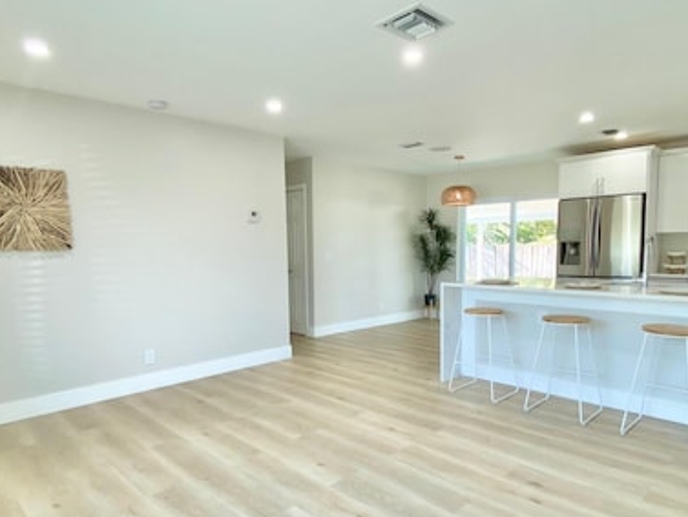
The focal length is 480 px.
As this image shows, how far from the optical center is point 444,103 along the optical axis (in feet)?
13.8

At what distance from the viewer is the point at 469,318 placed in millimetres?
4754

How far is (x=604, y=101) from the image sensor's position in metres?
4.10

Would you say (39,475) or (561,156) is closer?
(39,475)

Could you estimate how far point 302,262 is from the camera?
22.8 feet

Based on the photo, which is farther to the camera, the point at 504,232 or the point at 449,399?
the point at 504,232

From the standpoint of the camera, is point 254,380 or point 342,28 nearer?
point 342,28

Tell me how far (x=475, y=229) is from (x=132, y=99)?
5.72m

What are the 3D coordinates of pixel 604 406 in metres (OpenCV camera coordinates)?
(2.15, 1.22, 3.77)

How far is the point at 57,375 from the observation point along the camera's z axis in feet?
13.1

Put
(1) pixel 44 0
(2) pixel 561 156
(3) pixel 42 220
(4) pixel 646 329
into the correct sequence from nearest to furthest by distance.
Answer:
1. (1) pixel 44 0
2. (4) pixel 646 329
3. (3) pixel 42 220
4. (2) pixel 561 156

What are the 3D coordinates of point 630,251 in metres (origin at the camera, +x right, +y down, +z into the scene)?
(3.34, -0.07, 5.44)

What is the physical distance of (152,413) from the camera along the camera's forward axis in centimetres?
387

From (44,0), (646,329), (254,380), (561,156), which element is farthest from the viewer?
(561,156)

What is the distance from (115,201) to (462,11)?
323 centimetres

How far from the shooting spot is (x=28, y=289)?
388 centimetres

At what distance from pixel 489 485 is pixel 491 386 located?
1764 mm

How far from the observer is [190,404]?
13.4 ft

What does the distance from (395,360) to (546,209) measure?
3.66 meters

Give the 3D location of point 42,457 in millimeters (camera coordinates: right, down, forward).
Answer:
(-1925, 1288, 3121)

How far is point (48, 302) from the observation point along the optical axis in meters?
3.97

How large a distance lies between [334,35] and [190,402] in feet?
10.1

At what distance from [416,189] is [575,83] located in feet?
15.8
